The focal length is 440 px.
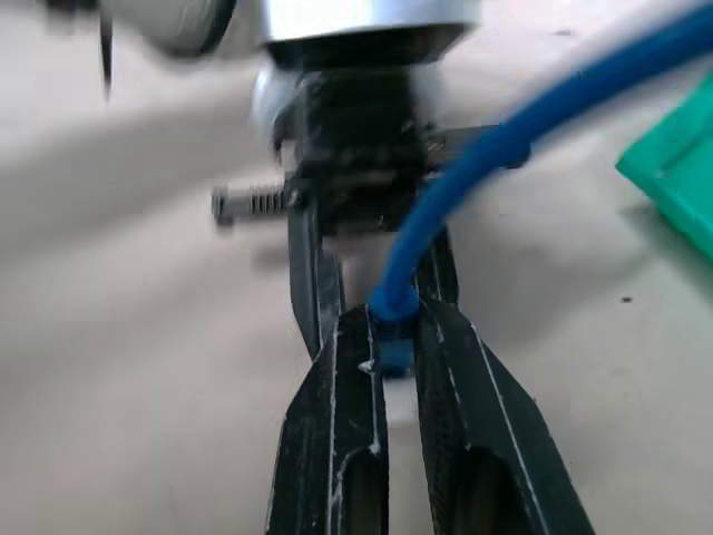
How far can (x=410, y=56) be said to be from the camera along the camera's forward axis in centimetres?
11.6

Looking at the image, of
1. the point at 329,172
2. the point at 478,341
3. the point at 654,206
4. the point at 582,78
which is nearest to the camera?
the point at 582,78

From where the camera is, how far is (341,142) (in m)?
0.117

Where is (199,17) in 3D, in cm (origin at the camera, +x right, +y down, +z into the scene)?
(-5.3, -8.8, 15.3)

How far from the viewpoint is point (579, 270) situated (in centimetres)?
16.5

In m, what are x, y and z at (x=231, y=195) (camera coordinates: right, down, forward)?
(-0.038, -0.023, 0.140)

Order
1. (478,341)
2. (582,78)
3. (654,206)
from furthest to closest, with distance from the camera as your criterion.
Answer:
(654,206) → (478,341) → (582,78)

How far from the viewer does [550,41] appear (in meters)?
0.266

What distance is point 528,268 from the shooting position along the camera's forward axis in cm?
16.5

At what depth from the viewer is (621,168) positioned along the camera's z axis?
0.167 meters

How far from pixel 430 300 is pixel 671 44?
0.054 m

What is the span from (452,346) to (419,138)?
68mm

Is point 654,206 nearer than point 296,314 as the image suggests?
No

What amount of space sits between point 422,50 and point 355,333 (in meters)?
0.078

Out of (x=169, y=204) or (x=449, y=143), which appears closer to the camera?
(x=449, y=143)

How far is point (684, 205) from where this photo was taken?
149 millimetres

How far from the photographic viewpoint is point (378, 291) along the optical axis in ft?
0.279

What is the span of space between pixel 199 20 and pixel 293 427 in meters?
0.150

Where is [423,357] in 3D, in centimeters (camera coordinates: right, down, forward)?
(1.3, 1.6, 7.8)

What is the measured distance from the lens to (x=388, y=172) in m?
0.122

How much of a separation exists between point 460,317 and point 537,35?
0.864 ft

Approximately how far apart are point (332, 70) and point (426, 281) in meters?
0.064

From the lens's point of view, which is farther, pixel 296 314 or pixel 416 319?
pixel 296 314
